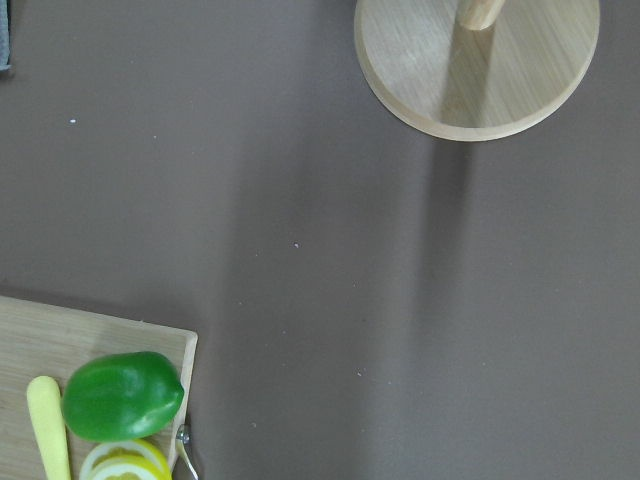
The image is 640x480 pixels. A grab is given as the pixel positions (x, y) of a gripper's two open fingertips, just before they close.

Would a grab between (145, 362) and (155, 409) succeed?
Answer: No

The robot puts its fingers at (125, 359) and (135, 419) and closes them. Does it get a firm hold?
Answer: No

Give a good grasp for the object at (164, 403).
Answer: [[131, 331], [140, 445]]

